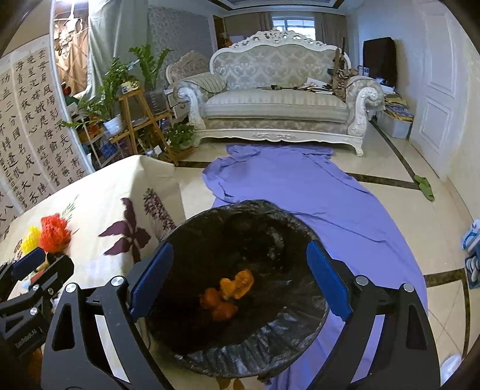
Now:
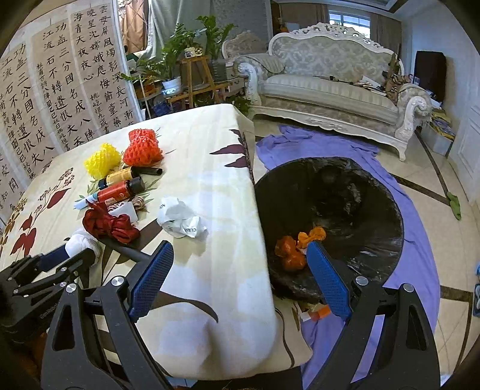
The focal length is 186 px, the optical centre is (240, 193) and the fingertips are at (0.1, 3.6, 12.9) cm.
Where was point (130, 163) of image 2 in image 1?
[45, 250]
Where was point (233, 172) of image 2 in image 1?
[107, 262]
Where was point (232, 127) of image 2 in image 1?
[124, 194]
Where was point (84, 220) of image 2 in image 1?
out of view
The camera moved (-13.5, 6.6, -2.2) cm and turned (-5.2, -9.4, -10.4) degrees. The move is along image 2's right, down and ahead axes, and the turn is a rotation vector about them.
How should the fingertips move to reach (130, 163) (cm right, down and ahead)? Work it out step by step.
Match in image 1: (45, 250)
Lens distortion: too large to triangulate
Estimated depth ≈ 23.7 cm
Right of the camera ≈ -16.4 cm
Down from the camera ≈ -4.4 cm
From the fingertips = (right, down, depth) - fingertips = (-16.4, -4.4, 23.7) - (0.1, 3.6, 12.9) = (-16.5, -8.0, 10.8) cm
Between the fingers? no
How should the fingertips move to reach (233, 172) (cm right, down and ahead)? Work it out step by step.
Match in image 1: (107, 262)
Lens distortion: too large to triangulate
Estimated depth ≈ 23.2 cm
Right of the camera = (x - centre x) * depth / focal length = (233 - 240) * 23.2 / 186 = -0.9 cm
Down from the camera = (y - centre y) * depth / focal length = (172 - 193) * 23.2 / 186 = -2.6 cm
From the fingertips = (right, down, depth) - fingertips = (-0.9, -2.6, 23.2) - (0.1, 3.6, 12.9) = (-1.0, -6.2, 10.3) cm
Between the fingers? no
